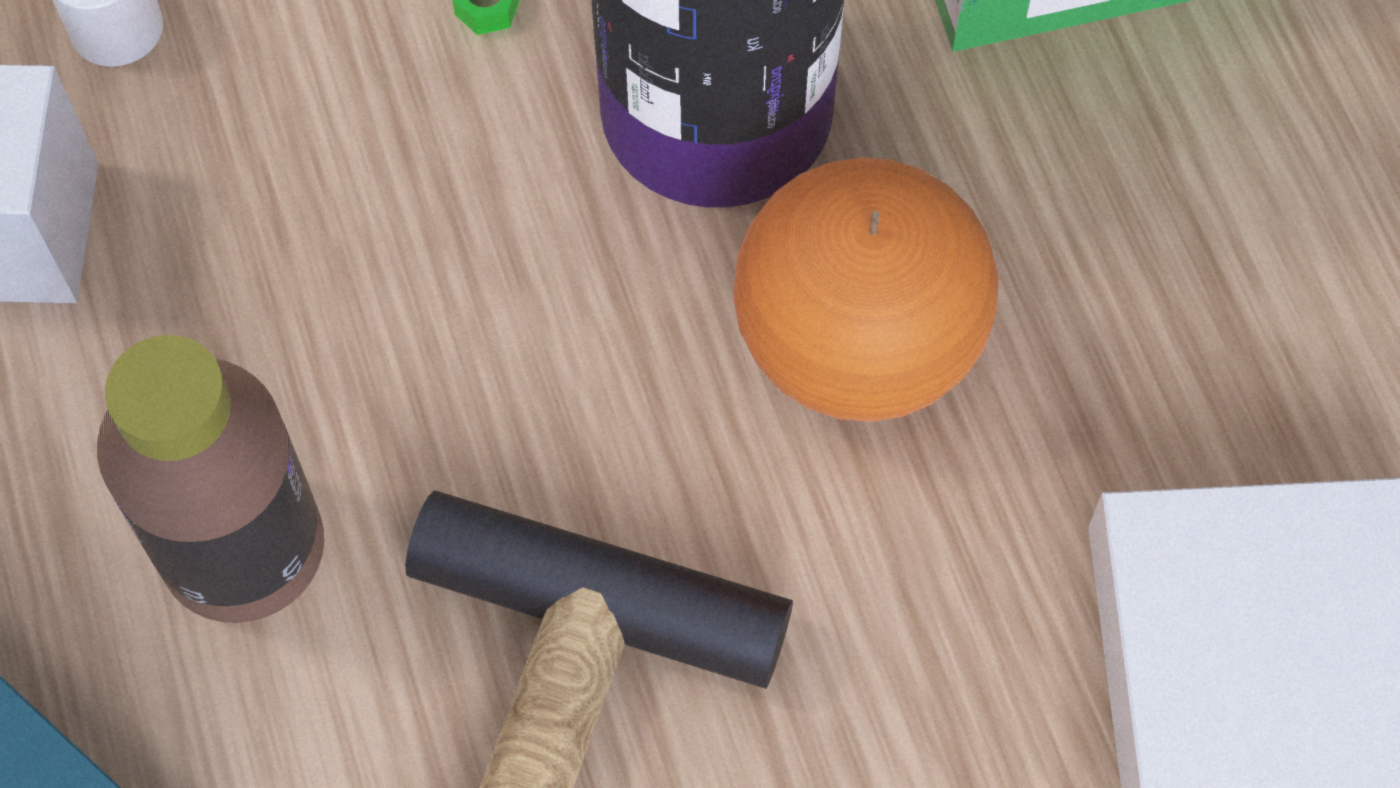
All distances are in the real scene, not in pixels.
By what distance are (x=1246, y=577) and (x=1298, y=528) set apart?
0.072ft

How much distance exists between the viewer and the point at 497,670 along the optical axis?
70.3 centimetres

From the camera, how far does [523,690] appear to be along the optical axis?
679mm

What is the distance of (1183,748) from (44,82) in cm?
38.4

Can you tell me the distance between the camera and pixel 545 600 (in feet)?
2.264

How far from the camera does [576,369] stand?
29.27 inches

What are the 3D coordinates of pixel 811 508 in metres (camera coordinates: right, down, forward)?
(0.034, 0.034, 0.724)

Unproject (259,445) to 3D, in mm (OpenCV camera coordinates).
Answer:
(-117, 14, 640)

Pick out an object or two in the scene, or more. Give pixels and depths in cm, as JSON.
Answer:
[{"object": "bottle", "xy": [208, 480], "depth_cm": 63.1}]

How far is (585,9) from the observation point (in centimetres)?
79.8

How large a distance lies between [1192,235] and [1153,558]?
126 millimetres

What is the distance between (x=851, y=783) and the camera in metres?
0.689

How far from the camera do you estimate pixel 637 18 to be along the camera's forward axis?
681mm

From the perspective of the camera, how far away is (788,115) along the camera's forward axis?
0.727 meters

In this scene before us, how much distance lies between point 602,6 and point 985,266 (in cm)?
13.4

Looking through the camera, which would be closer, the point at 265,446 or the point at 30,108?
the point at 265,446

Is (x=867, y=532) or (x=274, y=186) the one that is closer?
(x=867, y=532)

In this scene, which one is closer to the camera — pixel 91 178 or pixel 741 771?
pixel 741 771
